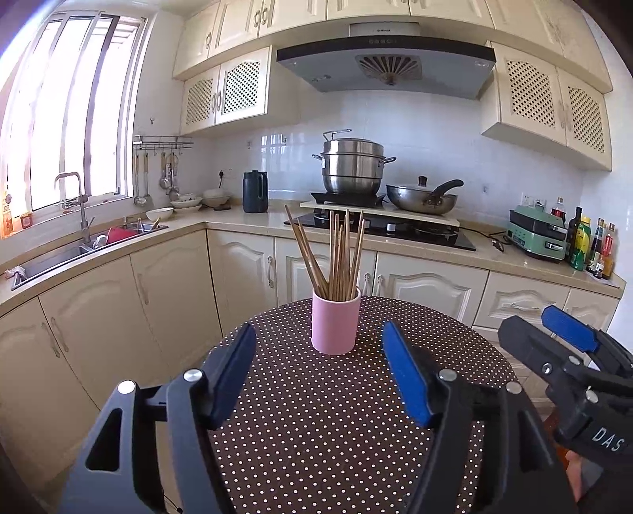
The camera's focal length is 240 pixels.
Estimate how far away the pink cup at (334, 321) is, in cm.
40.3
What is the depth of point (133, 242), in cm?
73.1
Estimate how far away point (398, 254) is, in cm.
78.6
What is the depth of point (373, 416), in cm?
28.4
